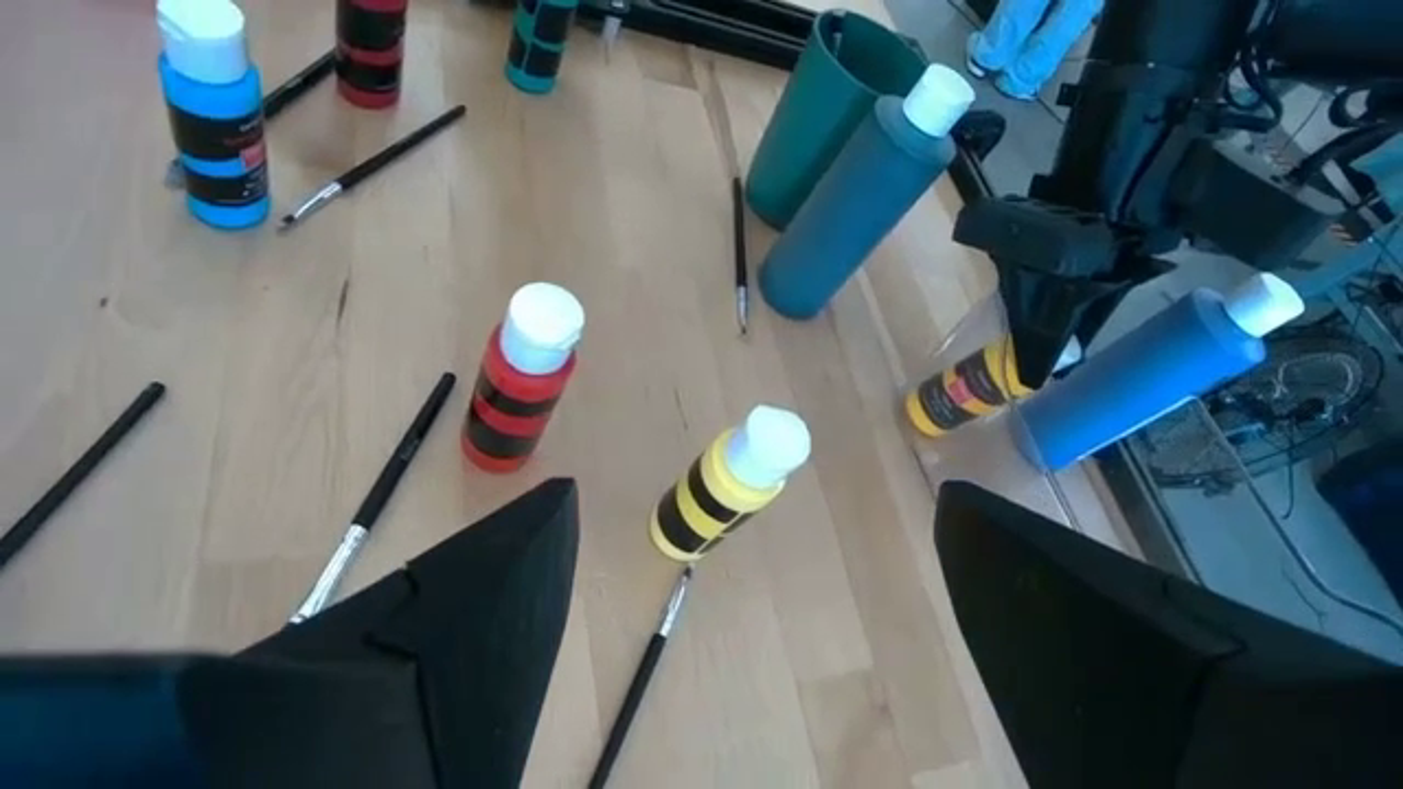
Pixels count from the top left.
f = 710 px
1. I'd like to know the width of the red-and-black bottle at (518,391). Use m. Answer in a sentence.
Measured across, the red-and-black bottle at (518,391) comes to 0.032 meters.
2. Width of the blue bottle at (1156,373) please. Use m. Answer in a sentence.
The true width of the blue bottle at (1156,373) is 0.051 meters.
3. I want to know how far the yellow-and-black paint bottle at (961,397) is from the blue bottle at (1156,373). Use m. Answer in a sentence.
The actual distance between the yellow-and-black paint bottle at (961,397) and the blue bottle at (1156,373) is close to 0.106 meters.
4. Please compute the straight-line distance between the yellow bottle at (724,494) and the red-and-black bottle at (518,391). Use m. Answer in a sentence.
The distance of the yellow bottle at (724,494) from the red-and-black bottle at (518,391) is about 0.089 meters.
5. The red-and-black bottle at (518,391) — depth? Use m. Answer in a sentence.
From where the picture was taken, the red-and-black bottle at (518,391) is about 0.267 meters away.
